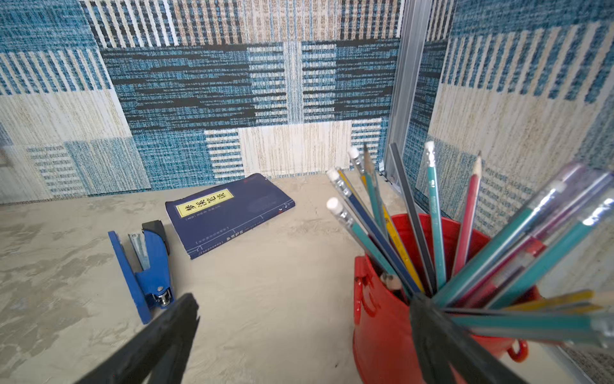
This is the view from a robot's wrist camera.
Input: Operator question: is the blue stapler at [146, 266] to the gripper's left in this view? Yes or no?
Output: yes
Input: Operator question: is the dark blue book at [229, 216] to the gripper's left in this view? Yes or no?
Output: yes
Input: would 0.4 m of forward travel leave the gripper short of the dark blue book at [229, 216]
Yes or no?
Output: no
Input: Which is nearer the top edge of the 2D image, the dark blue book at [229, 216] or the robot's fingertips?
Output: the dark blue book at [229, 216]
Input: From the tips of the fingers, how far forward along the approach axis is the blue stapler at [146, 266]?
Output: 13.3 cm
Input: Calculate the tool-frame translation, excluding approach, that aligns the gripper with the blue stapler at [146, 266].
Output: left 18.7 cm; down 10.6 cm
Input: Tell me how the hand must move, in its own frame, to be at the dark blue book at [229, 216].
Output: left 12.0 cm; down 11.2 cm; forward 24.1 cm
